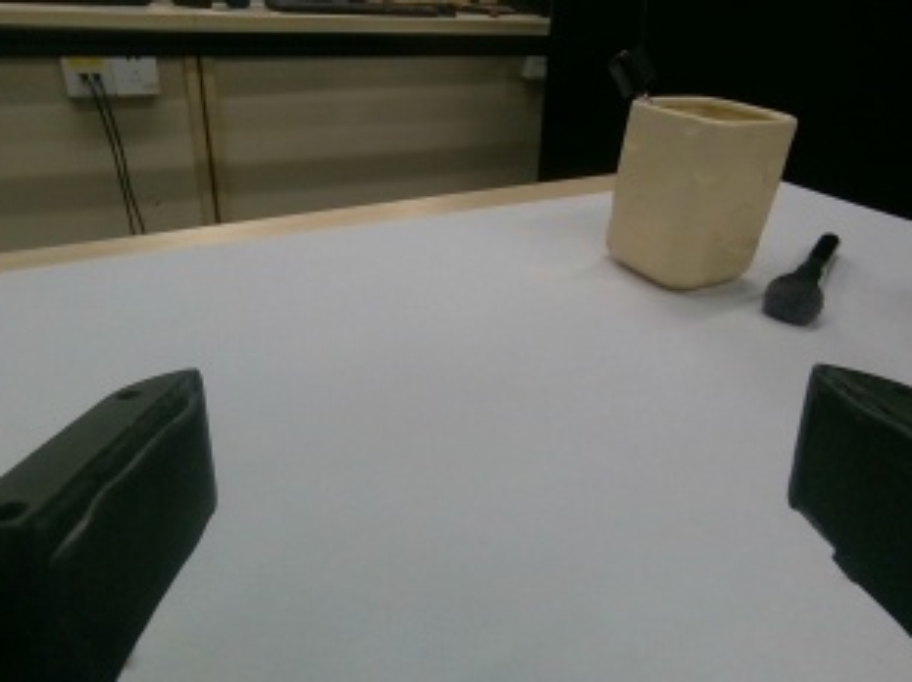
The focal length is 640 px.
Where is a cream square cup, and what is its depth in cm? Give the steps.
Position in the image: (701, 186)
Edges: (615, 175), (770, 210)
Span in the image = sqrt((770 - 615)**2 + (210 - 175)**2) = 159 px
Actual span ~ 10.0 cm
Distance = focal length * actual span / span in the image = 640 * 10.0 / 159 = 40.3 cm
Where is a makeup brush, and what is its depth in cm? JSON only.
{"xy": [798, 280], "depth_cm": 38.8}
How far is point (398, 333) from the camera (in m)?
0.35
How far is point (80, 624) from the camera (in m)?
0.06
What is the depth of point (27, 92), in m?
1.20
